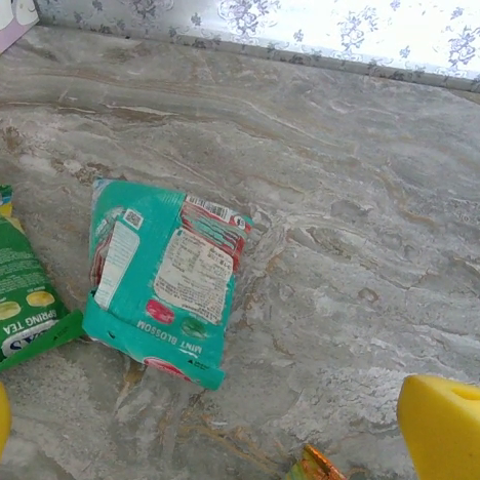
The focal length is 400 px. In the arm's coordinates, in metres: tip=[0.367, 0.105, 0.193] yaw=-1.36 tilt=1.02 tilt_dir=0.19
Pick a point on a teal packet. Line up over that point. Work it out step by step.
Teal packet: at (165, 246)
Where the gripper would land: (195, 464)
Error right in the image ≈ -0.019 m
Error up in the image ≈ 0.122 m
Image right, in the arm's axes = (cos(yaw), sin(yaw)) = (cos(-1.36), sin(-1.36)) = (0.209, -0.978)
Image up, in the arm's axes = (-sin(yaw), cos(yaw)) = (0.978, 0.209)
Move = error right × image right + error up × image up = -0.019 × (0.209, -0.978) + 0.122 × (0.978, 0.209) = (0.115, 0.044) m
Target = tip + move = (0.367, 0.105) + (0.115, 0.044) = (0.482, 0.149) m
Length of the move = √(0.115² + 0.044²) = 0.123 m
Lined up before the move (within 0.02 m)? 0.123 ≥ 0.02, so no
